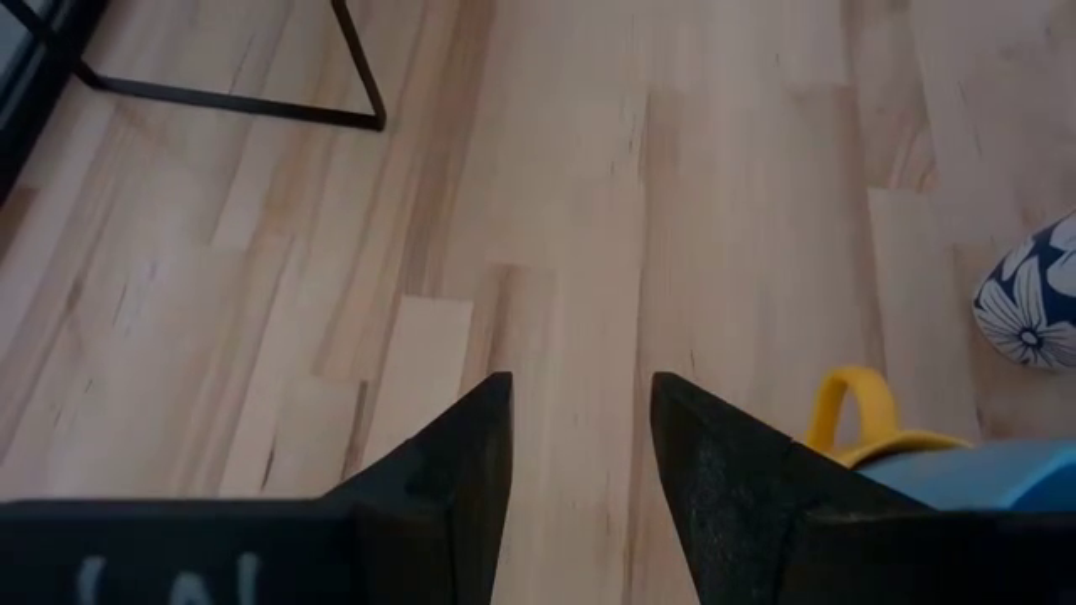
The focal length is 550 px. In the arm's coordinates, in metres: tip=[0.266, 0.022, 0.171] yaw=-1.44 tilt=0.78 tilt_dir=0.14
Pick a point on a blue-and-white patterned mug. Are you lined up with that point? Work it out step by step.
Blue-and-white patterned mug: at (1026, 296)
Spot straight below the gripper: (566, 496)
Error right in the image ≈ 0.233 m
Error up in the image ≈ 0.091 m
Image right, in the arm's axes = (cos(yaw), sin(yaw)) = (cos(-1.44), sin(-1.44)) = (0.130, -0.991)
Image up, in the arm's axes = (-sin(yaw), cos(yaw)) = (0.991, 0.130)
Move = error right × image right + error up × image up = 0.233 × (0.130, -0.991) + 0.091 × (0.991, 0.130) = (0.120, -0.219) m
Target = tip + move = (0.266, 0.022) + (0.120, -0.219) = (0.386, -0.197) m
Distance to move = √(0.120² + (-0.219)²) = 0.250 m
Lined up (within 0.02 m)? 0.250 ≥ 0.02, so no
